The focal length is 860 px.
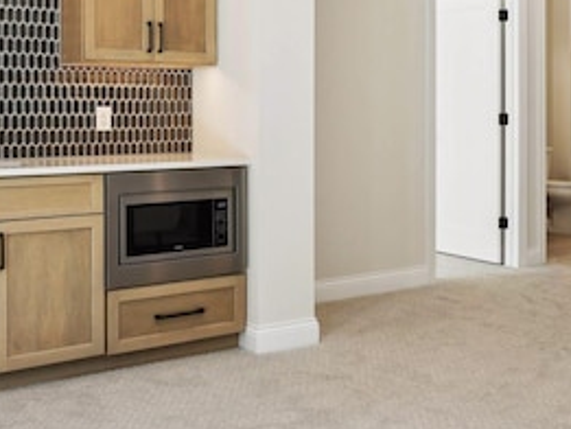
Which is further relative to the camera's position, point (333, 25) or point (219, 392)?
point (333, 25)

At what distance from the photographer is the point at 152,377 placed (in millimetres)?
3720

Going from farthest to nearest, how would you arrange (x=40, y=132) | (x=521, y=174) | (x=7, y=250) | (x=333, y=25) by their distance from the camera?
(x=521, y=174) → (x=333, y=25) → (x=40, y=132) → (x=7, y=250)

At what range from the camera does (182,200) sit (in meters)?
3.85

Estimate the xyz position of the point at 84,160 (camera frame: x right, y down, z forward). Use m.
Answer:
(-0.90, -0.25, 3.90)

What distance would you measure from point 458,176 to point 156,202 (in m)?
3.16

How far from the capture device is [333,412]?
10.7 ft

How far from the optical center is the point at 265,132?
3.96 meters

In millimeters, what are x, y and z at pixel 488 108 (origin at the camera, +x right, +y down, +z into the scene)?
(1458, -760, 6015)

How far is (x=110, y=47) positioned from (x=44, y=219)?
34.6 inches

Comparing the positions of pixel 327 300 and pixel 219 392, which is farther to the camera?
pixel 327 300

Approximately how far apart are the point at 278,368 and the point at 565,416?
1.23 m

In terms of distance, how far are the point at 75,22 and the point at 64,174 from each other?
2.63ft

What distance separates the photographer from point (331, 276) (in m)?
5.07

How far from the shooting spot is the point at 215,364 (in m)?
3.89

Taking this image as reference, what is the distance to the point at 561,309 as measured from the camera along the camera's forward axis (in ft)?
15.7

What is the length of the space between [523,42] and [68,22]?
10.7 ft

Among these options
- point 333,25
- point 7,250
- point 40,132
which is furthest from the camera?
point 333,25

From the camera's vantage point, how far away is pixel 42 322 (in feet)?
11.7

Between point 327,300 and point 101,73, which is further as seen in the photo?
point 327,300

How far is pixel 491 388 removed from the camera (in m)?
3.51

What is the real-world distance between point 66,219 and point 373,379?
56.1 inches

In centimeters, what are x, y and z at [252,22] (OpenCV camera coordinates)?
(-15, -89, 389)
